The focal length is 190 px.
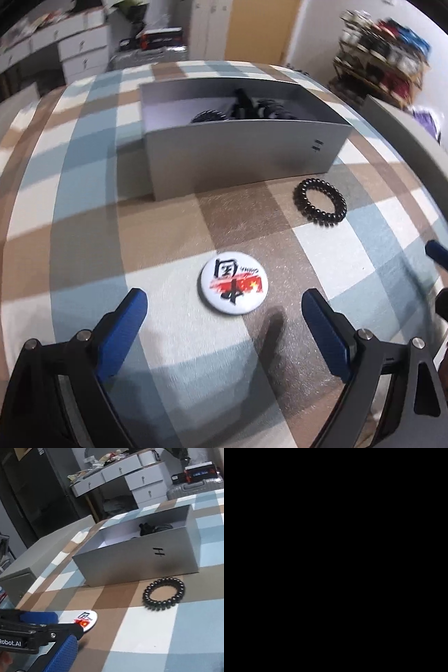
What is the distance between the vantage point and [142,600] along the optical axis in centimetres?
22.7

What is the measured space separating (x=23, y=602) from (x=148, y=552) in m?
0.359

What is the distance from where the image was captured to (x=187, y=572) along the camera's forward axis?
0.225m

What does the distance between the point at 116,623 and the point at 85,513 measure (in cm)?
209.6

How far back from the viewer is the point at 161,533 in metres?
0.212

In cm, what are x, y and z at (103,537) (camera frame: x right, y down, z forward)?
(-1.8, -4.5, 37.0)

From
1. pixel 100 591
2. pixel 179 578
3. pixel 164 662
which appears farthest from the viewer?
pixel 100 591

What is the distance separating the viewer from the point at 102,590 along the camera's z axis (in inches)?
11.65

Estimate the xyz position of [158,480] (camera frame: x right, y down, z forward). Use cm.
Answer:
(39.4, -74.1, 158.1)

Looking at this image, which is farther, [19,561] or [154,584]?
[19,561]

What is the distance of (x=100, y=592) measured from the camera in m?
0.292

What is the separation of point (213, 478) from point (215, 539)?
48.30 inches

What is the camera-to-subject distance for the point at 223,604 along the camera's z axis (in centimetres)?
15.7

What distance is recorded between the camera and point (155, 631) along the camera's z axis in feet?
0.573

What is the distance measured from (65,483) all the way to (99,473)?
48.0 cm

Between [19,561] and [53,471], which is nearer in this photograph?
[19,561]

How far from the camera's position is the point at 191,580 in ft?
0.700

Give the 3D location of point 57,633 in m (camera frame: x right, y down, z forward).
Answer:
(-0.056, 0.069, 0.170)

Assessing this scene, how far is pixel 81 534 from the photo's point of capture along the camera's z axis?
68.1cm

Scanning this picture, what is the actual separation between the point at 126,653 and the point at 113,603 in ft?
0.297

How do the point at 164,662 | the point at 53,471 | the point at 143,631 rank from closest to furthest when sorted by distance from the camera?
the point at 164,662
the point at 143,631
the point at 53,471

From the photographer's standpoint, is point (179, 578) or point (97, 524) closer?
point (179, 578)

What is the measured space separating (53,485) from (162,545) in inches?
83.08
